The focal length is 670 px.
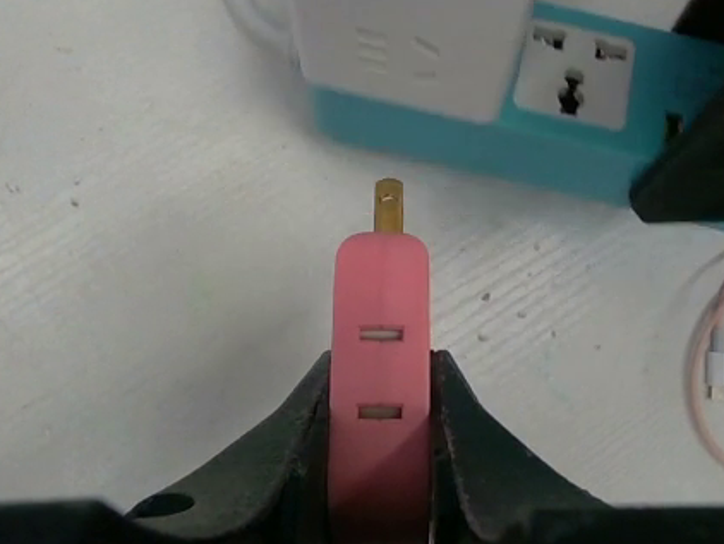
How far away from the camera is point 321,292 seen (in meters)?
0.238

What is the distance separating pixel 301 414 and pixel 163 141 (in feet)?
0.487

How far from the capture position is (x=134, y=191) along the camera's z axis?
0.226 metres

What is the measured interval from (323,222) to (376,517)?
0.461 ft

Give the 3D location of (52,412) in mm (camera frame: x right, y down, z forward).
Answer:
(-98, 44, 223)

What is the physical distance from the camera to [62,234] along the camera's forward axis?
0.222m

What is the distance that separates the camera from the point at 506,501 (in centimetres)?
7.1

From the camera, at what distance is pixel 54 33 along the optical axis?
0.220 m

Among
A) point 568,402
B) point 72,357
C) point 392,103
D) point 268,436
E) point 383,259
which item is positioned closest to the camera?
point 268,436

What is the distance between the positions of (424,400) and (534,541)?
0.251 ft

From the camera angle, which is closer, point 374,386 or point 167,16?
point 374,386

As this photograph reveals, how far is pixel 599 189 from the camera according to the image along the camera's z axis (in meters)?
0.207

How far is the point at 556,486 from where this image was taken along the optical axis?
77 mm

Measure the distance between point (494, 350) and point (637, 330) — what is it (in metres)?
0.063

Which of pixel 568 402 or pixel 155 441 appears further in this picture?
pixel 568 402

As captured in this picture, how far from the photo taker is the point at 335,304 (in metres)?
0.120

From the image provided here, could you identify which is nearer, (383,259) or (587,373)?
(383,259)

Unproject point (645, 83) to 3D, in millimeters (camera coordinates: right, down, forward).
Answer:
(85, -57, 192)

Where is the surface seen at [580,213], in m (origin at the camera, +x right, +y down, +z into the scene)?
(0.087, -0.023, 0.257)

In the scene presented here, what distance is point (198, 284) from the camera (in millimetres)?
231

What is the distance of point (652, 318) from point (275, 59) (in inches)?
7.02

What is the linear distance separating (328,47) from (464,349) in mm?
127

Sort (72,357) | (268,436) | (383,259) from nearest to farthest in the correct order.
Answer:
(268,436) < (383,259) < (72,357)
